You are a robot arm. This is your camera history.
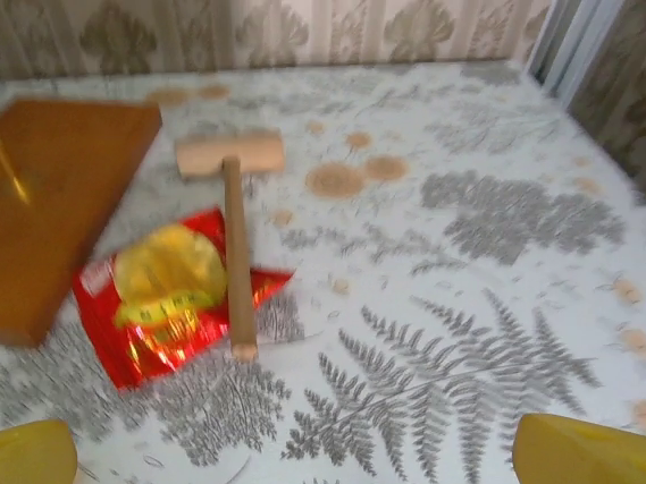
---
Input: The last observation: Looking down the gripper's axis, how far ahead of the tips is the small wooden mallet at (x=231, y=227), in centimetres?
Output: approximately 16.6 cm
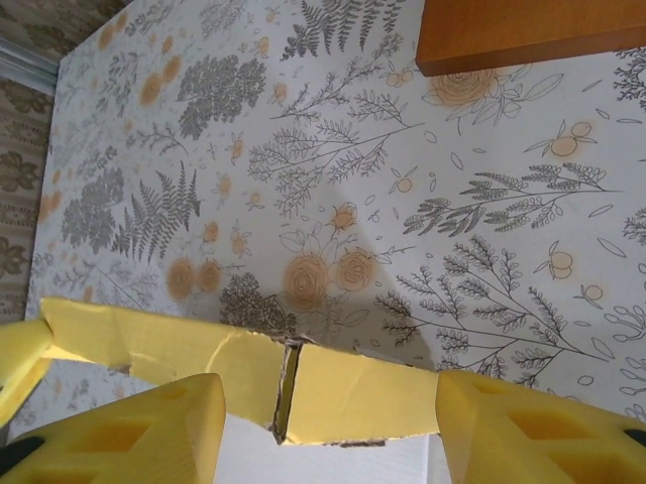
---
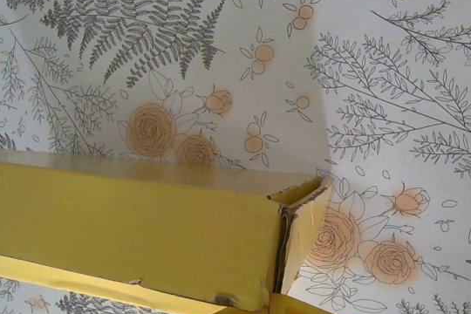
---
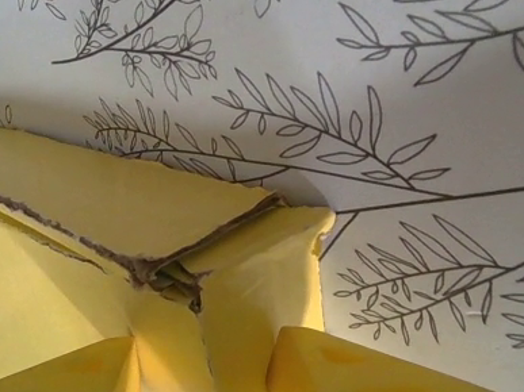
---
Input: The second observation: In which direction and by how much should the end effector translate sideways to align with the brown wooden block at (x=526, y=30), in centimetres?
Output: right by 10.7 cm
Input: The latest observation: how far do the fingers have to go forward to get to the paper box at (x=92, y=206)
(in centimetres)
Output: approximately 1.7 cm
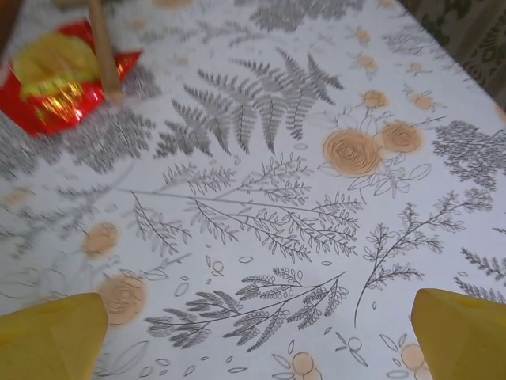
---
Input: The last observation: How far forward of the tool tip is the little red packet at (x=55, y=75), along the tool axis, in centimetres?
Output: approximately 16.4 cm
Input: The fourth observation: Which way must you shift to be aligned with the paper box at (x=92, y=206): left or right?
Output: left
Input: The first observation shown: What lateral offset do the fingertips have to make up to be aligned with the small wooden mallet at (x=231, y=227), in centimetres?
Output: left by 3.2 cm
